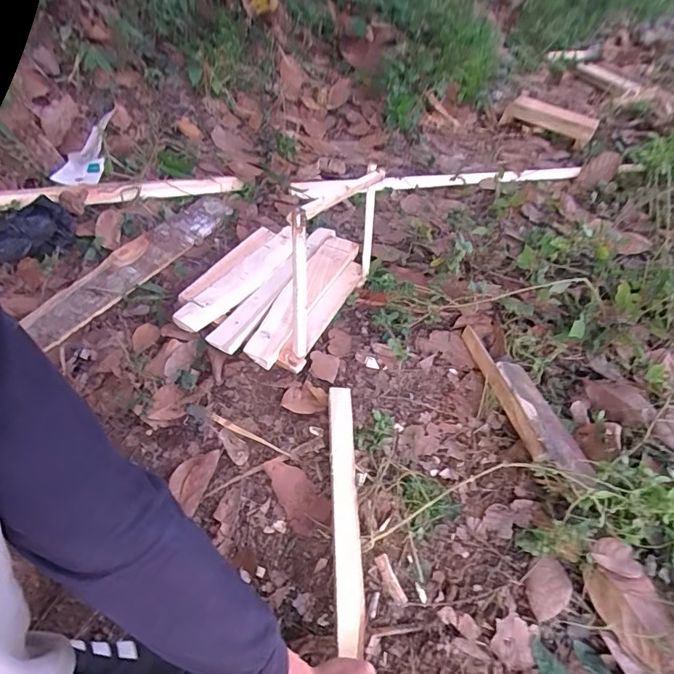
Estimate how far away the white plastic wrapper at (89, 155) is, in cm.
102.6
